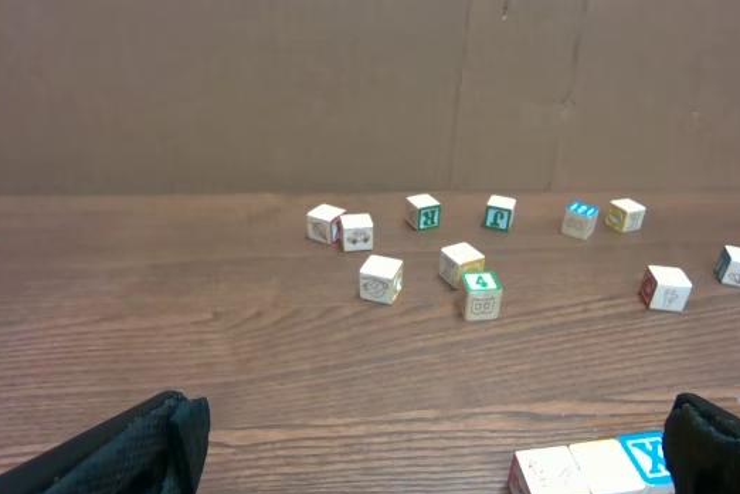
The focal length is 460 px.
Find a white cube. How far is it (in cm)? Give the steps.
Pixel: (666, 286)
Endpoints: (663, 310), (668, 268)
Size in pixels = √((668 - 663)² + (310 - 268)²) = 42 px
True size ≈ 3.9 cm
Depth = focal length × true size / size in pixels = 460 × 3.9 / 42 = 42.7 cm
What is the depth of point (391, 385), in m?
0.324
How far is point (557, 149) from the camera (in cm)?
63.6
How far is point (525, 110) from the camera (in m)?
0.603
